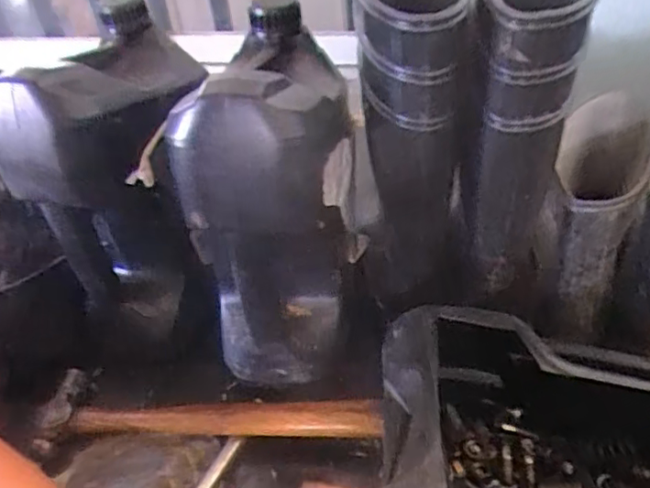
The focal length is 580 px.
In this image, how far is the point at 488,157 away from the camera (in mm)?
430

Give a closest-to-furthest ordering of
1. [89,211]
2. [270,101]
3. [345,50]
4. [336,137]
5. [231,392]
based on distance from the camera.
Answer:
[270,101]
[336,137]
[89,211]
[231,392]
[345,50]

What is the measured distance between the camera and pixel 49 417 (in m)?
0.563

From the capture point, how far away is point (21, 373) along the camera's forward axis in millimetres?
617

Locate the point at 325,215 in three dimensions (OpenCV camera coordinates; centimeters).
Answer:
(0.0, -2.2, 44.8)

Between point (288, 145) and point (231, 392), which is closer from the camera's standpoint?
point (288, 145)

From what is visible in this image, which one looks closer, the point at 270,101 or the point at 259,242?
the point at 270,101

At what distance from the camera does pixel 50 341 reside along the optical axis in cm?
60.8

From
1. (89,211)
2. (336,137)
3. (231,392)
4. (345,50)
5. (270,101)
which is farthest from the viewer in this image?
(345,50)

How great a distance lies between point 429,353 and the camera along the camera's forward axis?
47.1 cm

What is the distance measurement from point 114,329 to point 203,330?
0.094m

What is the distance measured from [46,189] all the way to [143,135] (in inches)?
3.58

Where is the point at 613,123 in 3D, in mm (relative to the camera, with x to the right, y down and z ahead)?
(282, -119, 586)

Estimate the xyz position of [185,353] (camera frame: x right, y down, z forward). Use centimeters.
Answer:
(-15.2, 11.9, 62.6)

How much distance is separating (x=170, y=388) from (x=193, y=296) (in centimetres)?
12.9

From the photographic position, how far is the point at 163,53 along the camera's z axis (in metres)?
0.558

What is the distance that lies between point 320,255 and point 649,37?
57.4 cm

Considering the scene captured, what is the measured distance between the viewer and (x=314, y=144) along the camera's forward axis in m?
0.411

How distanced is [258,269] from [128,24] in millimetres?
272

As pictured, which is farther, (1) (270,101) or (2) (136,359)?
(2) (136,359)

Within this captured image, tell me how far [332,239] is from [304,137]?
0.105m

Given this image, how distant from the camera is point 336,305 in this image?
54.6 cm

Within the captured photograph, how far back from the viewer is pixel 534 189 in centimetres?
44.7
